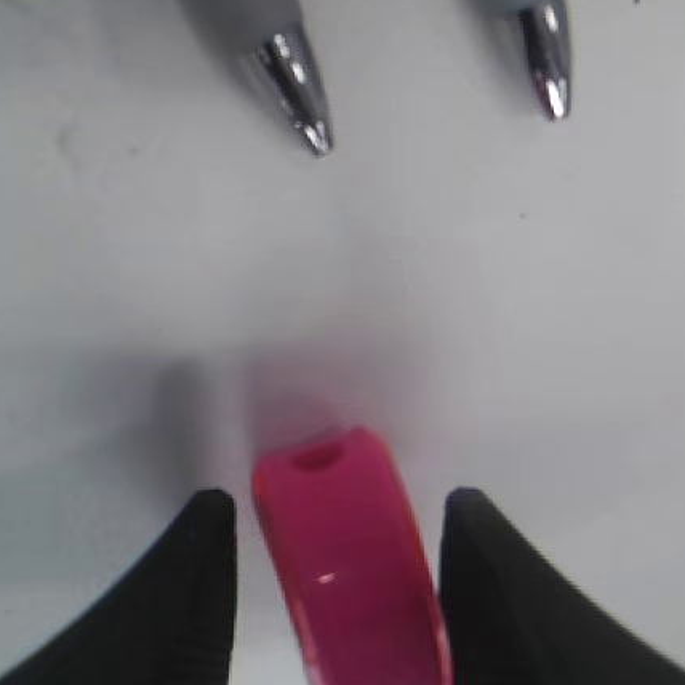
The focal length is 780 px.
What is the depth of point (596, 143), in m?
0.119
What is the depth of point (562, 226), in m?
0.122
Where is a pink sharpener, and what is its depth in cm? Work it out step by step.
Location: (333, 509)
Edge pixels: (290, 613), (428, 570)
Span in the image = √((428 - 290)² + (613 - 570)²) = 145 px
Physical span ≈ 1.8 cm
Depth = focal length × physical span / span in the image = 780 × 1.8 / 145 = 9.7 cm
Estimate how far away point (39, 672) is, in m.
0.073
